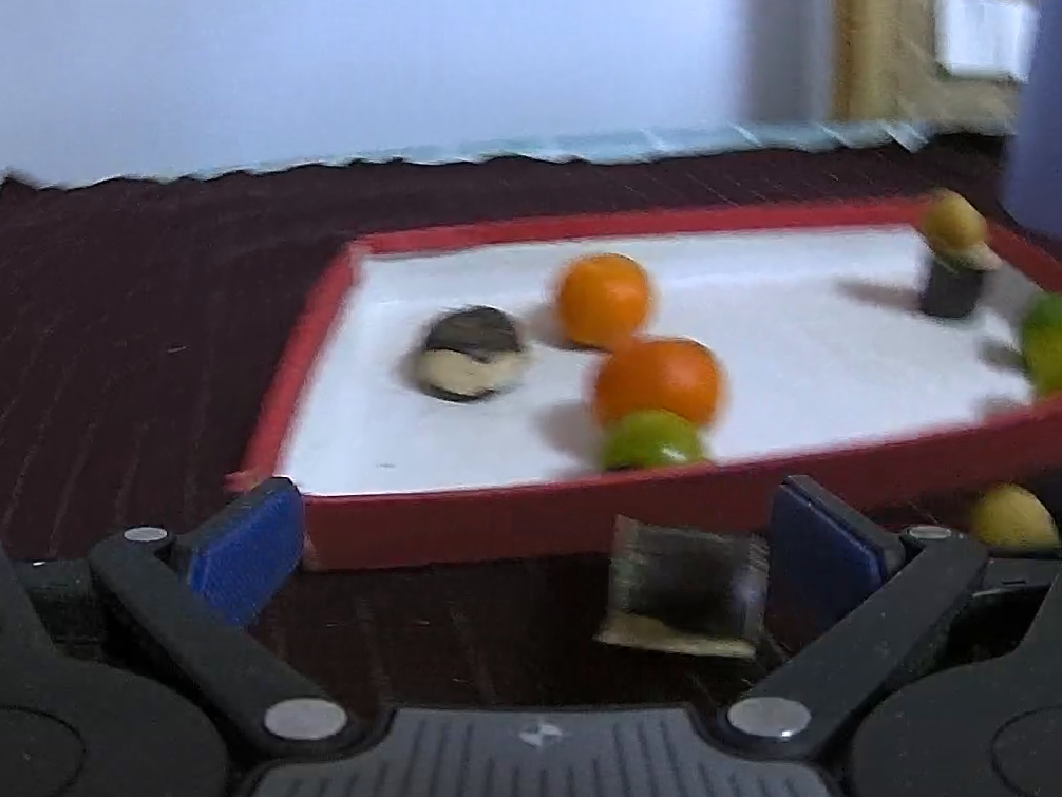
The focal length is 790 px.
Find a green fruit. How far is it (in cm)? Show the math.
Position in the image: (649, 435)
Edge pixels: (604, 441), (699, 436)
Size in the image = √((699 − 604)² + (441 − 436)²) = 95 px
Actual size ≈ 2.6 cm
Distance = focal length × actual size ÷ size in the image = 790 × 2.6 ÷ 95 = 21.6 cm
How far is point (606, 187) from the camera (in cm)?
53.4
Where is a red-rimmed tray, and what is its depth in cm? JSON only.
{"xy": [854, 393], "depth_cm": 28.0}
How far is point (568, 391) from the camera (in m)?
0.29
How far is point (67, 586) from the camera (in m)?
0.08
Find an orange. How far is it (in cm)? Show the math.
Position in the image: (655, 374)
Edge pixels: (594, 381), (723, 383)
Size in the image = √((723 − 594)² + (383 − 381)²) = 129 px
Actual size ≈ 4.0 cm
Distance = focal length × actual size ÷ size in the image = 790 × 4.0 ÷ 129 = 24.5 cm
